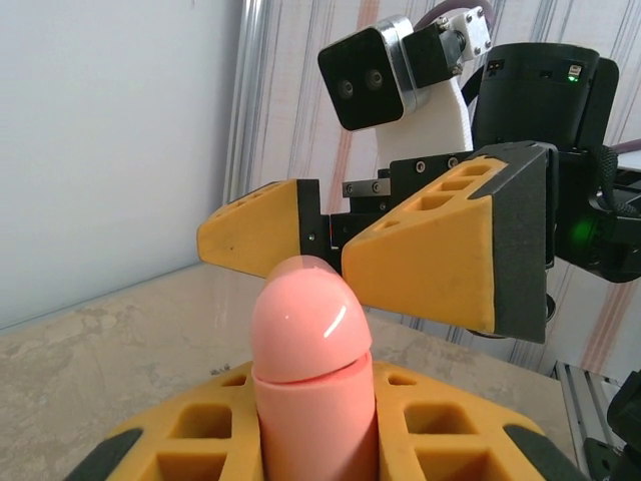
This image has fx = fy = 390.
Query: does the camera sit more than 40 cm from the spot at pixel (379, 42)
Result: No.
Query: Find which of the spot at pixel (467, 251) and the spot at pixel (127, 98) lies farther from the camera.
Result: The spot at pixel (127, 98).
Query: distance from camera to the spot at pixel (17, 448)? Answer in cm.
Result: 36.3 cm.
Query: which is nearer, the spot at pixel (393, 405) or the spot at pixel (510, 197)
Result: The spot at pixel (393, 405).
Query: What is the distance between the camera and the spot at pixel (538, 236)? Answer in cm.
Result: 10.9 cm.
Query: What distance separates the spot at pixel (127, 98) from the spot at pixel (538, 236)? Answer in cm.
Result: 74.4 cm.
